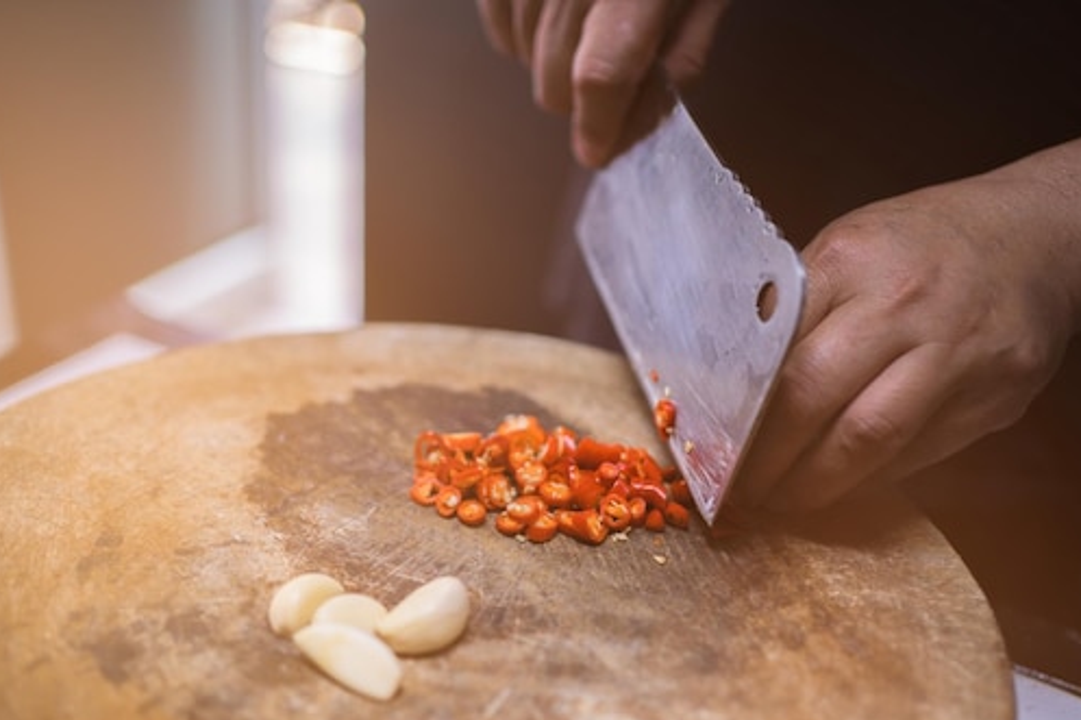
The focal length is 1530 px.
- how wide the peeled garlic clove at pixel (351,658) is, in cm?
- 1.5 centimeters
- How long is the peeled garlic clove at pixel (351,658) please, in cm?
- 3.1 centimeters
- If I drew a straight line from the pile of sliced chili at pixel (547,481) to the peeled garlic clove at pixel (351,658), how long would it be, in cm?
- 11.4 centimeters
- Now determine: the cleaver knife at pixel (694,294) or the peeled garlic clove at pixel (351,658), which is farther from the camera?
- the cleaver knife
